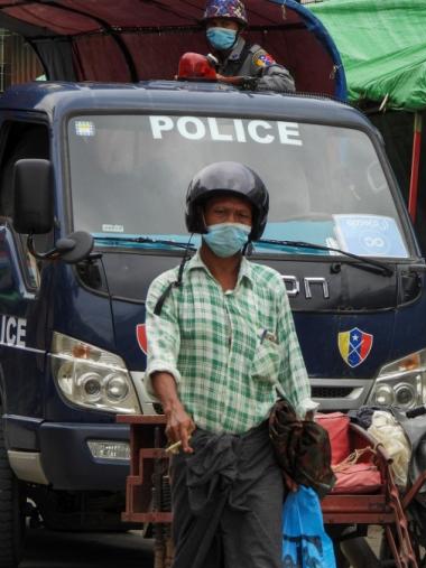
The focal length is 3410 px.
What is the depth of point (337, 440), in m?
13.835
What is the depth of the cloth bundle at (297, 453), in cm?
1049.8
